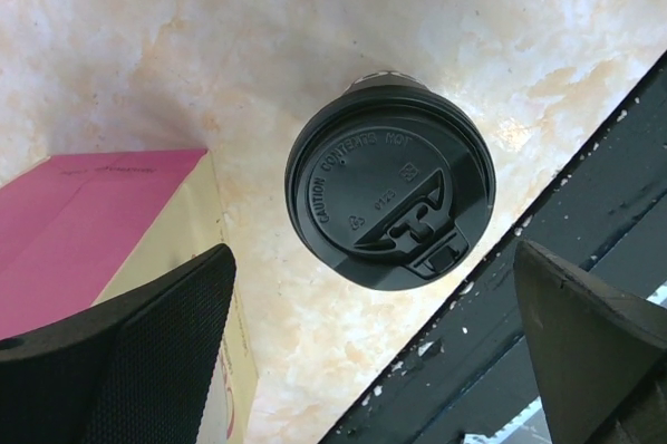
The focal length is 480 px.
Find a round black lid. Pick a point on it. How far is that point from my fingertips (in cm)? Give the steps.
Where the fingertips would meet: pixel (373, 254), depth ≈ 14.9 cm
Round black lid: pixel (390, 166), depth ≈ 19.0 cm
Forward = object depth - fingertip depth = 19.0 - 14.9 = 4.1 cm
Right of the fingertips ≈ 0.7 cm
Down from the fingertips ≈ -2.9 cm
Total distance = √(forward² + right² + down²) = √(4.1² + 0.7² + (-2.9)²) = 5.1 cm
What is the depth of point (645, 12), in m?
0.27
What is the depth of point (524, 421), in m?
0.41
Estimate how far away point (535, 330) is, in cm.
12.9
